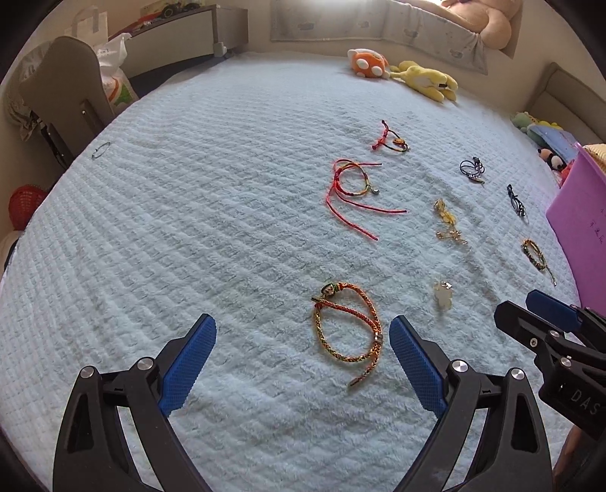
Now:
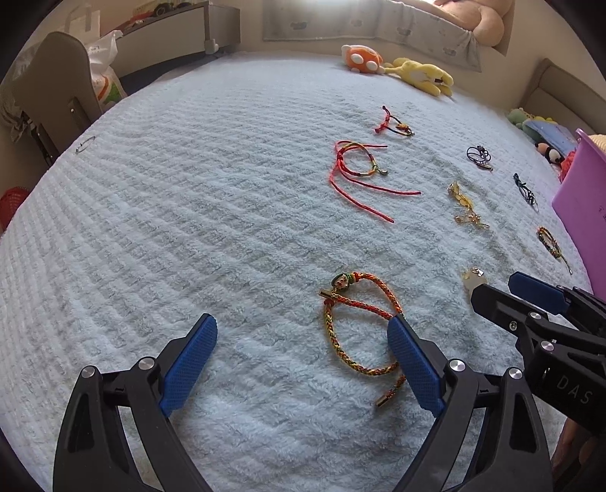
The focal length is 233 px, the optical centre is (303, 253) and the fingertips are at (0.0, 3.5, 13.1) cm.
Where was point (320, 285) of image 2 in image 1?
[313, 292]
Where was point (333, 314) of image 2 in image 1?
[321, 314]
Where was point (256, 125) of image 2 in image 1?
[264, 142]
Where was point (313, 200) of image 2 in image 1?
[310, 219]
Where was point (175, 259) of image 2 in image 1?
[198, 268]
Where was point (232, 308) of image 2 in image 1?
[245, 308]
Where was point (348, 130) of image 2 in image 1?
[347, 146]
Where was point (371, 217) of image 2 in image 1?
[358, 235]
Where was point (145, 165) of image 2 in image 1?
[164, 178]
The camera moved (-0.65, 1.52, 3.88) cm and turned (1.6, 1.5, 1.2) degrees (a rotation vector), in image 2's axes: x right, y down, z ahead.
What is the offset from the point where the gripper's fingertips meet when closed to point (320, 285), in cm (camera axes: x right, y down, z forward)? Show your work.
Same point in image 1: (313, 292)
Lens distortion: small
Corrected for the turn = (313, 292) rotated by (-1.6, -1.5, -1.2) degrees = (308, 299)
Disparity in y = 299 - 285 = 14 px
Pixels from centre = 299 - 253 = 46 px
Depth = (focal length × move down - pixels from centre × move ahead) / disparity = (233 × 1.52 - 46 × 3.88) / 14 = (354.16 - 178.48) / 14 = 175.68 / 14 = 12.5 cm
Right of the camera = (x - centre x) × depth / focal length = (320 - 303) × 12.5 / 233 = 0.9 cm
Down from the camera = (y - centre y) × depth / focal length = (285 - 253) × 12.5 / 233 = 1.7 cm
From the fingertips = (right, down, depth) - fingertips = (0.9, 1.7, 12.5) - (0.0, 3.5, 13.1) = (0.9, -1.8, -0.6) cm
Between the fingers? maybe
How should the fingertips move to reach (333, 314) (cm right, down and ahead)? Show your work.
Same point in image 1: (321, 314)
Lens distortion: small
Corrected for the turn = (321, 314) rotated by (-1.6, -1.5, -1.2) degrees = (316, 321)
Disparity in x = 316 - 333 = -17 px
Pixels from centre = 316 - 303 = 13 px
Depth = (focal length × move right - pixels from centre × move ahead) / disparity = (233 × (-0.65) - 13 × 3.88) / (-17) = (-151.45 - 50.44) / (-17) = -201.89 / (-17) = 11.9 cm
Right of the camera = (x - centre x) × depth / focal length = (333 - 303) × 11.9 / 233 = 1.5 cm
Down from the camera = (y - centre y) × depth / focal length = (314 - 253) × 11.9 / 233 = 3.1 cm
From the fingertips = (right, down, depth) - fingertips = (1.5, 3.1, 11.9) - (0.0, 3.5, 13.1) = (1.5, -0.4, -1.2) cm
Between the fingers? yes
